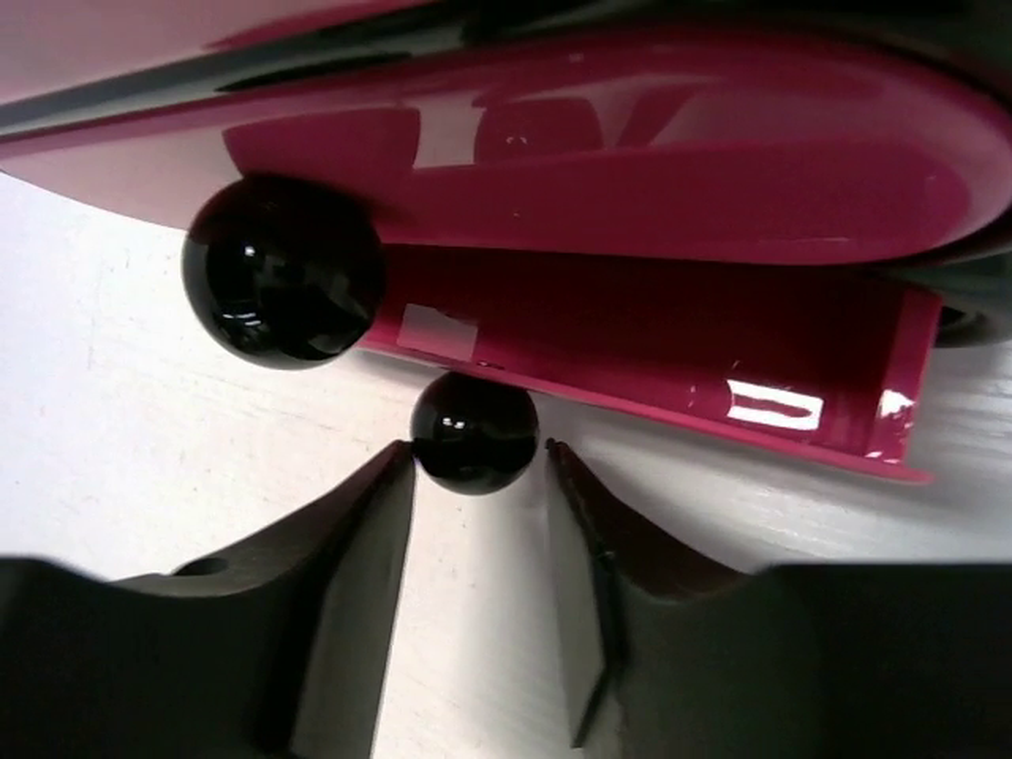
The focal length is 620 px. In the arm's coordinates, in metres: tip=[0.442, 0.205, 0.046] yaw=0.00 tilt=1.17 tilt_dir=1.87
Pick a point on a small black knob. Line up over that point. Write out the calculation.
Small black knob: pixel (282, 261)
Where the gripper would land: (480, 457)
Offset right in the image ≈ 0.012 m (as if seen from straight overhead; perspective puts the point's pixel left of the landing spot)
Offset up in the image ≈ 0.024 m
Image right, in the arm's axes = (cos(yaw), sin(yaw)) = (cos(0.00), sin(0.00)) = (1.000, 0.000)
Image up, in the arm's axes = (-sin(yaw), cos(yaw)) = (0.000, 1.000)
Move = offset right * image right + offset up * image up = 0.012 * (1.000, 0.000) + 0.024 * (0.000, 1.000) = (0.012, 0.024) m
Goal = tip + move = (0.442, 0.205) + (0.012, 0.024) = (0.454, 0.229) m
Distance to move = sqrt(0.012^2 + 0.024^2) = 0.027 m
Lined up to begin with (within 0.02 m)? 0.027 >= 0.02, so no
